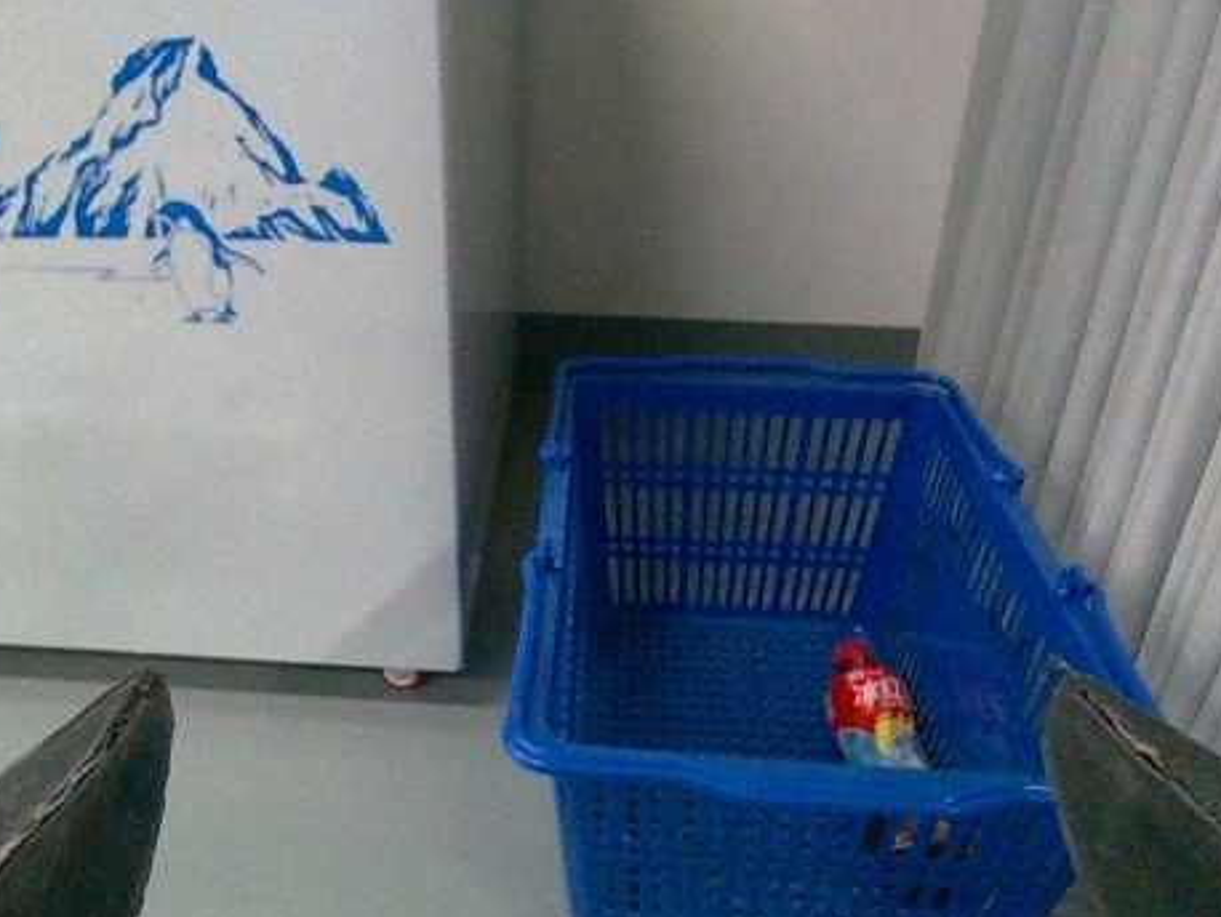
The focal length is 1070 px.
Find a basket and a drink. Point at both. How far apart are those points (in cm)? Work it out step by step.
Basket: at (806, 889), depth ≈ 59.7 cm
Drink: at (873, 705), depth ≈ 77.3 cm
Difference across the image ≈ 11.7 cm
Depth difference = 77.3 - 59.7 = 17.6 cm
Total distance = sqrt(difference across the image^2 + depth difference^2) = sqrt(11.7^2 + 17.6^2) = 21.1 cm
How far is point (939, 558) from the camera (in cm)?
79.7
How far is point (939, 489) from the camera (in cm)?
80.7
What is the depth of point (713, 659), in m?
0.90
